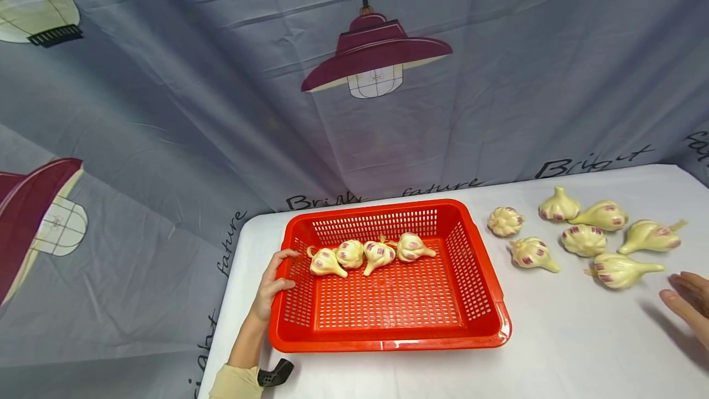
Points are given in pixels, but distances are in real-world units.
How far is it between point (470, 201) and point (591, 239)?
0.708 feet

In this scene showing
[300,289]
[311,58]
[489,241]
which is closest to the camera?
[311,58]

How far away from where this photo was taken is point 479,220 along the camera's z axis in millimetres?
573

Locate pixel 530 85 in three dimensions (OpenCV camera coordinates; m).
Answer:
(0.288, -0.199, 0.412)

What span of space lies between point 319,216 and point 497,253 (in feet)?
1.189

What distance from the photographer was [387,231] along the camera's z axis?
0.538 metres

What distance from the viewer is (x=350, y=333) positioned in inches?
15.53

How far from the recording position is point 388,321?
18.70 inches

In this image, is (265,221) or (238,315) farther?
(265,221)

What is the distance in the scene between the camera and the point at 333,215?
1.771 ft

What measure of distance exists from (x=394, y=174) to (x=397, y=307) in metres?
0.294

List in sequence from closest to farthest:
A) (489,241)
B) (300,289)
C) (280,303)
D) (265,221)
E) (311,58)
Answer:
1. (311,58)
2. (280,303)
3. (300,289)
4. (489,241)
5. (265,221)

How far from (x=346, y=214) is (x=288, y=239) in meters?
0.127

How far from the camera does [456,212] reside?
18.64 inches

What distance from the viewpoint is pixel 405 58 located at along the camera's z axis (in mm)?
347

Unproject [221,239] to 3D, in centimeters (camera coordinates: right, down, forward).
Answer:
(-29.6, 10.5, 61.9)

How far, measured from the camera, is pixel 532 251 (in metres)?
0.456

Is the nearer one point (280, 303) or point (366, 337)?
point (366, 337)

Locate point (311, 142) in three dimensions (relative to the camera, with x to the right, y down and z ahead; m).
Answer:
(-0.060, -0.110, 0.458)

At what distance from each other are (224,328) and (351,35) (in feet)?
2.007

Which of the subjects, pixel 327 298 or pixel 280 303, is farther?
pixel 327 298

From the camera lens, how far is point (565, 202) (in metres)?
0.500

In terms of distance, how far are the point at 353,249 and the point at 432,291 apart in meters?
0.171
